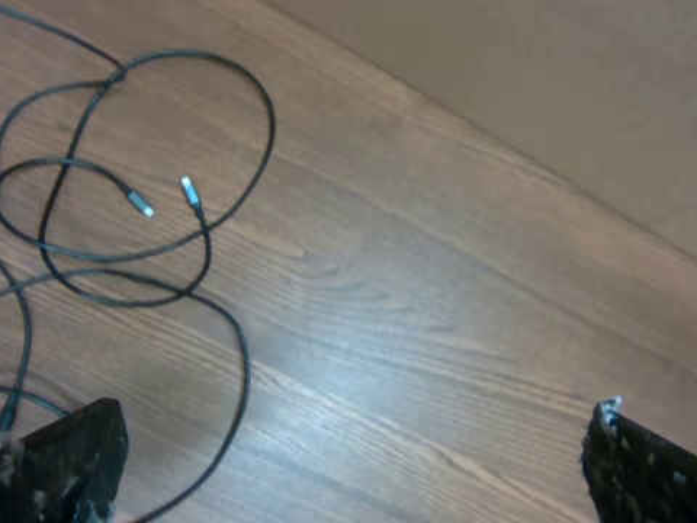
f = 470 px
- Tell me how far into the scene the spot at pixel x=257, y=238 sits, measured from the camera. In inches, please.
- Approximately 19.5 inches.
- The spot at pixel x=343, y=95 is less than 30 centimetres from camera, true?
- no
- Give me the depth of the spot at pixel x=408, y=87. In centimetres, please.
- I'd estimate 58.9 centimetres.
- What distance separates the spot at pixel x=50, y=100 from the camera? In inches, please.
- The camera is 18.7 inches from the spot at pixel x=50, y=100.
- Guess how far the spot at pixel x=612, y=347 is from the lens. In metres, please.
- Approximately 0.575 metres.
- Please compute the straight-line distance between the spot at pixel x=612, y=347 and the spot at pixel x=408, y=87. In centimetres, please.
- Estimated: 41.2 centimetres.
